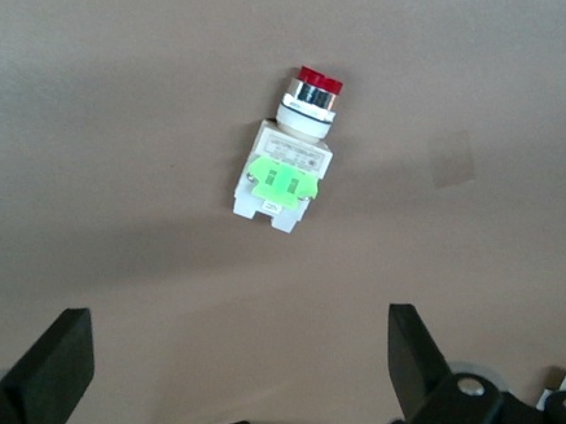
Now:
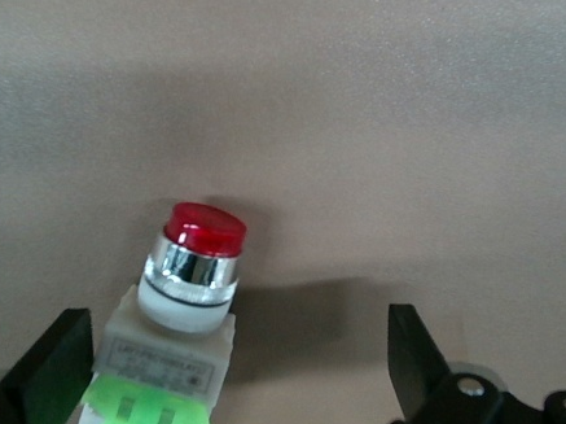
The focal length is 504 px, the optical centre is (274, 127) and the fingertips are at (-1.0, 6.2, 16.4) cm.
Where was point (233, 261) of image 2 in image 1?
[336, 98]
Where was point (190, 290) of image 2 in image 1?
[312, 110]
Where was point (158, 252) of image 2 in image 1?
[292, 89]
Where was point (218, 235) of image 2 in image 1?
[328, 81]
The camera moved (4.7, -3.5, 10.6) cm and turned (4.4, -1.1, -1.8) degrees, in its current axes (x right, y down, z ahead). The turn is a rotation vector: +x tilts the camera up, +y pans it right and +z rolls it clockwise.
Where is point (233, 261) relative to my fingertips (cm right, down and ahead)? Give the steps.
In image 1: (336, 98)
Lens distortion: small
Corrected for the turn = (336, 98) rotated by (-4.4, 1.1, 1.8) degrees = (346, 139)
Disparity in y = 139 - 261 = -122 px
Pixels from centre = 139 - 127 = 12 px
Depth = (focal length * move down - pixels from centre * move ahead) / disparity = (504 * (-3.5) - 12 * 10.6) / (-122) = (-1764 - 127.2) / (-122) = -1891.2 / (-122) = 15.5 cm
Right of the camera = (x - centre x) * depth / focal length = (233 - 274) * 15.5 / 504 = -1.3 cm
Down from the camera = (y - centre y) * depth / focal length = (261 - 127) * 15.5 / 504 = 4.1 cm
From the fingertips = (right, down, depth) - fingertips = (-1.3, 4.1, 15.5) - (-1.0, 6.2, 16.4) = (-0.3, -2.1, -0.9) cm
Is that point where the fingertips would close? no
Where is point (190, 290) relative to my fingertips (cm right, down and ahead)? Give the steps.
In image 1: (312, 110)
Lens distortion: small
Corrected for the turn = (312, 110) rotated by (-4.4, 1.1, 1.8) degrees = (322, 150)
Disparity in y = 150 - 290 = -140 px
Pixels from centre = 150 - 127 = 23 px
Depth = (focal length * move down - pixels from centre * move ahead) / disparity = (504 * (-3.5) - 23 * 10.6) / (-140) = (-1764 - 243.8) / (-140) = -2007.8 / (-140) = 14.3 cm
Right of the camera = (x - centre x) * depth / focal length = (190 - 274) * 14.3 / 504 = -2.4 cm
Down from the camera = (y - centre y) * depth / focal length = (290 - 127) * 14.3 / 504 = 4.6 cm
From the fingertips = (right, down, depth) - fingertips = (-2.4, 4.6, 14.3) - (-1.0, 6.2, 16.4) = (-1.4, -1.6, -2.1) cm
Is that point where the fingertips would close? maybe
